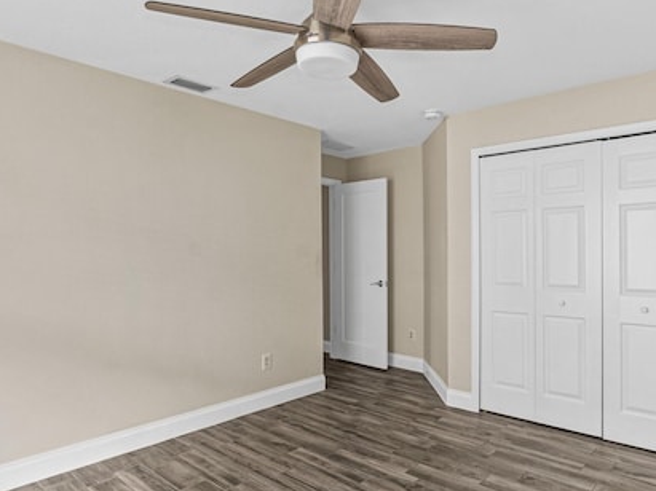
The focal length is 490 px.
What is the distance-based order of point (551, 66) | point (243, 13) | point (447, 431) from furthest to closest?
1. point (447, 431)
2. point (551, 66)
3. point (243, 13)

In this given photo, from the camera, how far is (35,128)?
2964 mm

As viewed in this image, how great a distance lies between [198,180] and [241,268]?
744 millimetres

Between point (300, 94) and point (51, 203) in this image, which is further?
point (300, 94)

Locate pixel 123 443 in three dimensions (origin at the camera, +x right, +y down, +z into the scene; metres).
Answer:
(-1.28, 1.27, 3.22)

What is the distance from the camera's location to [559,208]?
330 cm

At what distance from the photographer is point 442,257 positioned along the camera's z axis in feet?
13.6

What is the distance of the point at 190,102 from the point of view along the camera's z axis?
11.9ft

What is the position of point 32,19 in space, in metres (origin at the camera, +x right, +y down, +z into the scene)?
(-1.44, -1.11, 2.60)

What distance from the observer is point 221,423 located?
3.69 metres

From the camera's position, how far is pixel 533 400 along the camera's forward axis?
342cm

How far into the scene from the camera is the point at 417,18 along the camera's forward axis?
2344 millimetres

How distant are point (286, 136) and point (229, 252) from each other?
3.76ft

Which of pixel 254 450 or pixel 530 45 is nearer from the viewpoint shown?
pixel 530 45

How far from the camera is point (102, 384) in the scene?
10.4ft

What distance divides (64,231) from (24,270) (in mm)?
296

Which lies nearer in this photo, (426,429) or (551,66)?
(551,66)

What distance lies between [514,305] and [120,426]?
2.84 m

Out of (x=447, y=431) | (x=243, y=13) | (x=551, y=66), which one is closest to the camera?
(x=243, y=13)

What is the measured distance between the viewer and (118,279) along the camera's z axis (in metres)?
3.26

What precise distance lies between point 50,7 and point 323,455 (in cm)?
281

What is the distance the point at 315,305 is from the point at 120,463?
6.44 feet

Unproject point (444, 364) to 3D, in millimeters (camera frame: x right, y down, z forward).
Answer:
(1032, 1044, 4146)
